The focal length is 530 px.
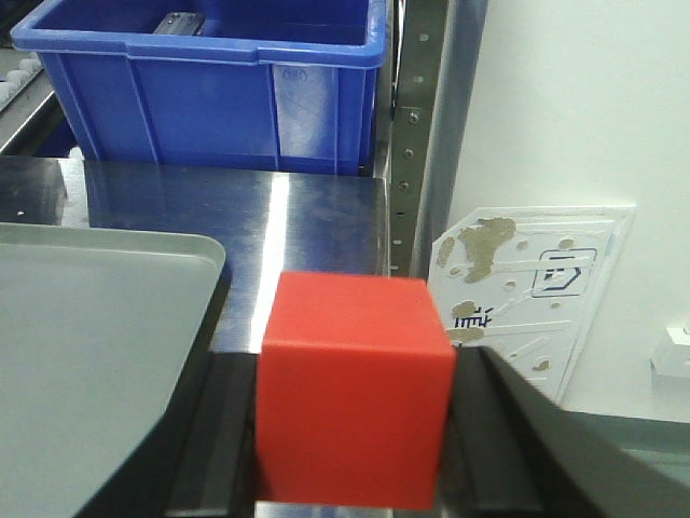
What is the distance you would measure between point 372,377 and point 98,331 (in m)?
0.351

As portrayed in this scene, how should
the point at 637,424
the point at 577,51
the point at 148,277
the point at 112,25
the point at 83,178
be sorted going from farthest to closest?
the point at 637,424, the point at 577,51, the point at 112,25, the point at 83,178, the point at 148,277

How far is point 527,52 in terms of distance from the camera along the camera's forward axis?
27.88 inches

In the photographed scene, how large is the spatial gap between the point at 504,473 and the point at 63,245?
0.458 m

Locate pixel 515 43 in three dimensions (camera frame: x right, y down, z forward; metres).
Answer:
(0.223, -0.256, 0.704)

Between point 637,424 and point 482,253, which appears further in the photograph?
point 637,424

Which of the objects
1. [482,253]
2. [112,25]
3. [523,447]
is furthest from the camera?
[482,253]

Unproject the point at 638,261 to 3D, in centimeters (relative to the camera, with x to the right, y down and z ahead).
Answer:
(48.3, 3.4, 88.9)

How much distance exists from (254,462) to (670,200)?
2.922 feet

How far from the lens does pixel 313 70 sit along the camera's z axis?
510 millimetres

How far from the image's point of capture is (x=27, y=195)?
532mm

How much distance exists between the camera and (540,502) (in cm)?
7.4

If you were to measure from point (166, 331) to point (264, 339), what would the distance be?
1.070 feet

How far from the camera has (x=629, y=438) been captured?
113.8 centimetres

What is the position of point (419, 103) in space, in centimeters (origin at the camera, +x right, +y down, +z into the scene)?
(9.4, -17.2, 67.2)

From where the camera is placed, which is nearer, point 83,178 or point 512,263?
point 83,178

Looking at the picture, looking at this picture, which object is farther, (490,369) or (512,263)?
(512,263)

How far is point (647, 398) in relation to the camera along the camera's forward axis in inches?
42.33

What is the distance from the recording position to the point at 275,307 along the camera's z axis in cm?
9.9

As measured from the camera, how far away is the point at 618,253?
34.68 inches

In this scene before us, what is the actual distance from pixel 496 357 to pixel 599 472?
1.35 inches

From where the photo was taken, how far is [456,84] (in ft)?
2.560

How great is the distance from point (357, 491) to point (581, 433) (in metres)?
0.040
